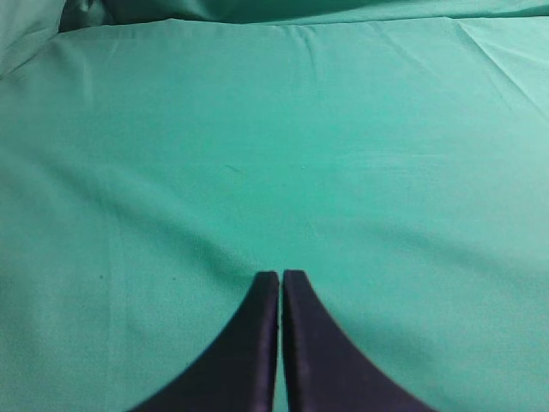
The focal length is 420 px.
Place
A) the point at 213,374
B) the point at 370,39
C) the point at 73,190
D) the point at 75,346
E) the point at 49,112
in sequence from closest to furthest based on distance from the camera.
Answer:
the point at 213,374 → the point at 75,346 → the point at 73,190 → the point at 49,112 → the point at 370,39

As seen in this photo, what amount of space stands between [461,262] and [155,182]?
0.23 meters

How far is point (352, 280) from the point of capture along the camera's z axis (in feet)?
0.89

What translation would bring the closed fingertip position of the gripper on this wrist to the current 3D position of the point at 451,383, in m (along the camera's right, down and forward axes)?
(0.092, 0.070, 0.106)

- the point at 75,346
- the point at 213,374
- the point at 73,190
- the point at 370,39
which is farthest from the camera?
the point at 370,39

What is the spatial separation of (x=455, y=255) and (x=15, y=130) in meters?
0.38

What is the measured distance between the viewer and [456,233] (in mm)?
296

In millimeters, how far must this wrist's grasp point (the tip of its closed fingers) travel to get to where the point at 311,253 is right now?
167

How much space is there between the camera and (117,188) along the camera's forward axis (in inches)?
12.91

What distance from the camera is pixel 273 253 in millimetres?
285

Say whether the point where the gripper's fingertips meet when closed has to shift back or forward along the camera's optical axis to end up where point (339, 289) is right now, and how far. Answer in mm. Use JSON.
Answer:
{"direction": "forward", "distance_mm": 145}

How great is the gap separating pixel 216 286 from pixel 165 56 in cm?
32.2

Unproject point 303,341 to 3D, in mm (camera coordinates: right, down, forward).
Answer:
(6, 29, 82)

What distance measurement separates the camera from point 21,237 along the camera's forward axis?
0.965ft

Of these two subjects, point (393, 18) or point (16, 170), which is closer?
point (16, 170)

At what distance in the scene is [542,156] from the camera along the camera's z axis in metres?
0.36

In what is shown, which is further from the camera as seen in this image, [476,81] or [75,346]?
[476,81]

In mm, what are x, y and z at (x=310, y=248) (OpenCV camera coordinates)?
(25, 39, 288)

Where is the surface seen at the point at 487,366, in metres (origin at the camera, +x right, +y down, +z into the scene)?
(0.116, 0.095, 0.232)

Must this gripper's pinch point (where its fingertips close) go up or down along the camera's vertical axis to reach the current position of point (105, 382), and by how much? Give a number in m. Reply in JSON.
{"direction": "down", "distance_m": 0.071}

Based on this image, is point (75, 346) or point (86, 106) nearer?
point (75, 346)

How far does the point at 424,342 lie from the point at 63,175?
0.29 m

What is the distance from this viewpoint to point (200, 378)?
0.224ft

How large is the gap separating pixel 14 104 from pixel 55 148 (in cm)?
9.2

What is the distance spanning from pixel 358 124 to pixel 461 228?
0.14m

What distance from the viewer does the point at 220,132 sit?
1.255ft

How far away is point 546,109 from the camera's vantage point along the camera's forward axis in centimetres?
41.0
